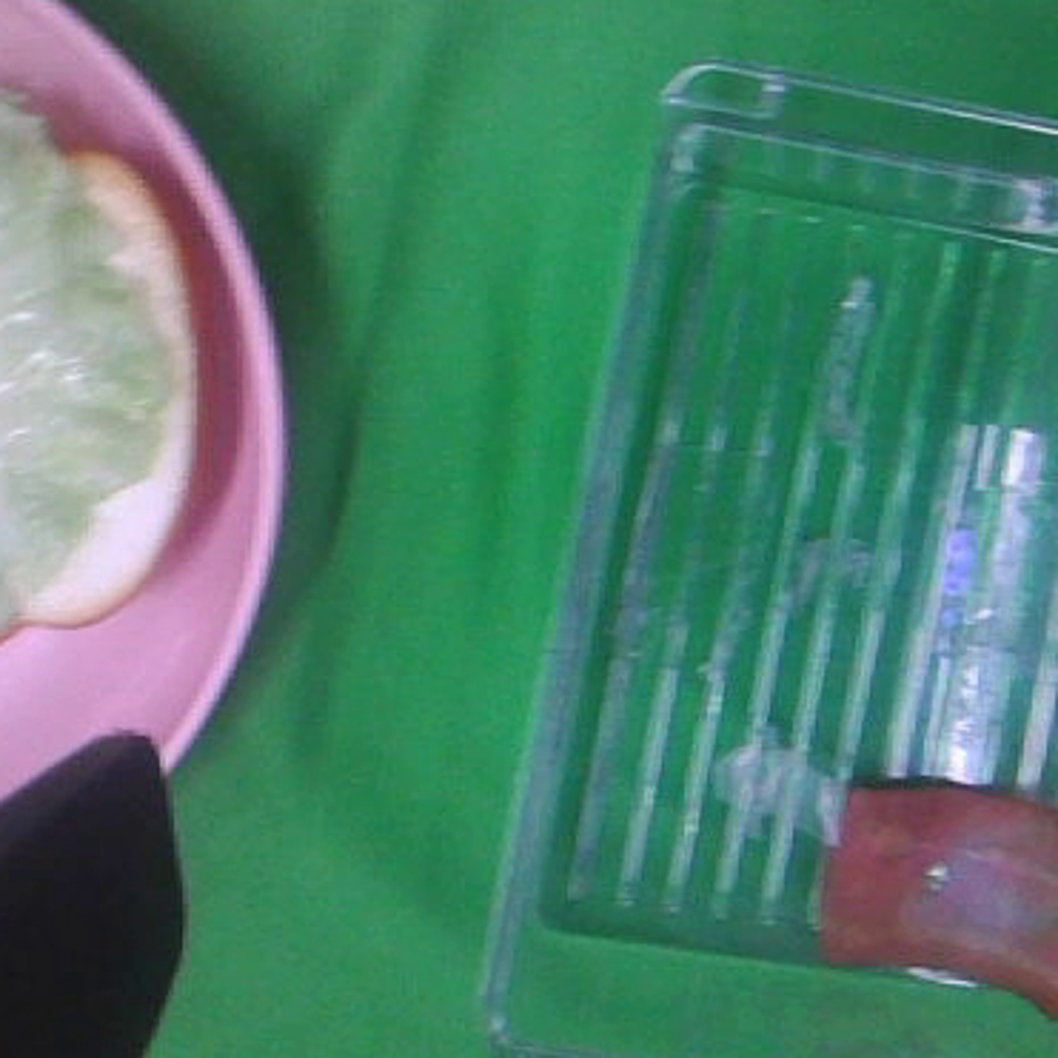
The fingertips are 0.199 metres off the work surface.
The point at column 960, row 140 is 0.027 metres above the work surface.
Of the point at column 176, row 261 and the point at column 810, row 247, the point at column 810, row 247 is lower.
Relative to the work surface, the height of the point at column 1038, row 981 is 0.017 metres.
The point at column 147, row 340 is 0.027 metres above the work surface.
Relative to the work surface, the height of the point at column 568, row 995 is 0.000 metres.
